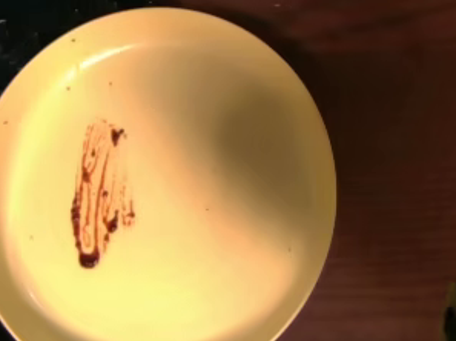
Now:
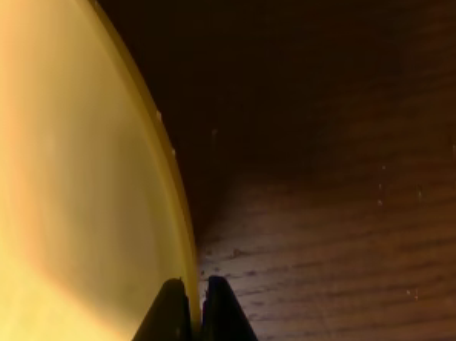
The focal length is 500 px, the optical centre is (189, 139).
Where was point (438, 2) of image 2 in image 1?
[410, 152]
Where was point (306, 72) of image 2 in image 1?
[347, 173]
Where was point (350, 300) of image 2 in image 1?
[361, 292]
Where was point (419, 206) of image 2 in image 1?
[398, 247]
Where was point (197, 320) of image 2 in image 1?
on the gripper
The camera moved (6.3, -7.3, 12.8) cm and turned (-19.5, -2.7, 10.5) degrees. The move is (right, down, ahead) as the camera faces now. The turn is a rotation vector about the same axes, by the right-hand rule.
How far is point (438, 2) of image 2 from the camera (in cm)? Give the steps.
Match in image 1: (410, 152)
Lens distortion: small
Corrected for the turn = (410, 152) rotated by (19.5, 2.7, -10.5) degrees = (437, -72)
Parallax in y = -72 - 2 = -74 px
Pixels from centre = -72 - 139 = -211 px
Depth = (focal length * move down - pixels from centre * move ahead) / parallax = (500 * (-7.3) - (-211) * 12.8) / (-74) = (-3650 - (-2700.8)) / (-74) = -949.2 / (-74) = 12.8 cm
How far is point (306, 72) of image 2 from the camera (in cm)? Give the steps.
Match in image 1: (347, 173)
Lens distortion: small
Corrected for the turn = (347, 173) rotated by (19.5, 2.7, -10.5) degrees = (369, -35)
Parallax in y = -35 - 72 = -107 px
Pixels from centre = -35 - 139 = -174 px
Depth = (focal length * move down - pixels from centre * move ahead) / parallax = (500 * (-7.3) - (-174) * 12.8) / (-107) = (-3650 - (-2227.2)) / (-107) = -1422.8 / (-107) = 13.3 cm
